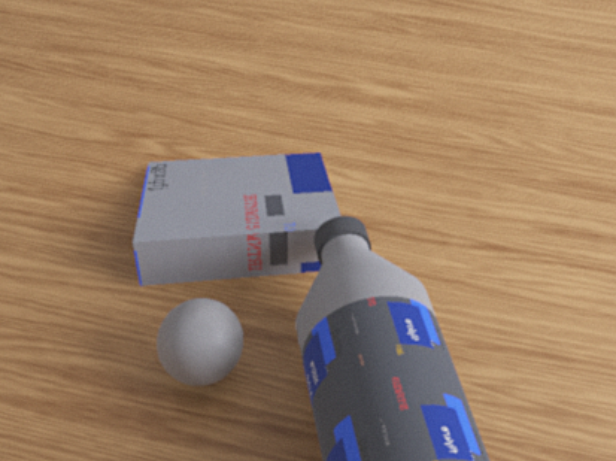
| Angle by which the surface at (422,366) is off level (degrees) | 20 |
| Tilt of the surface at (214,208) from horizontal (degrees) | 16 |
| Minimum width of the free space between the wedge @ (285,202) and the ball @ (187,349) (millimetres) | 42 |
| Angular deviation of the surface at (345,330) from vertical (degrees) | 60 |
